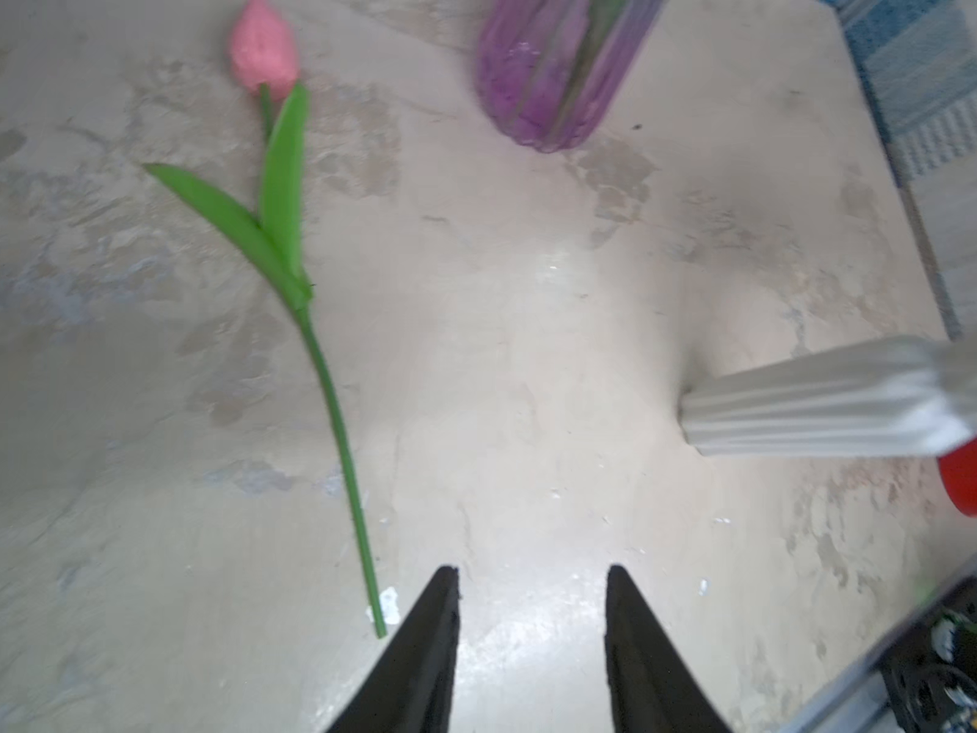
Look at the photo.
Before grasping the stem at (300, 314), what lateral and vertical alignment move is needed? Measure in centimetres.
left 13.1 centimeters, up 0.4 centimeters
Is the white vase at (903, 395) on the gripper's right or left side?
right
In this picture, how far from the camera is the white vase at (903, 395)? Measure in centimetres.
19.9 centimeters
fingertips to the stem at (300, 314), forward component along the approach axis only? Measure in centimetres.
15.2 centimeters
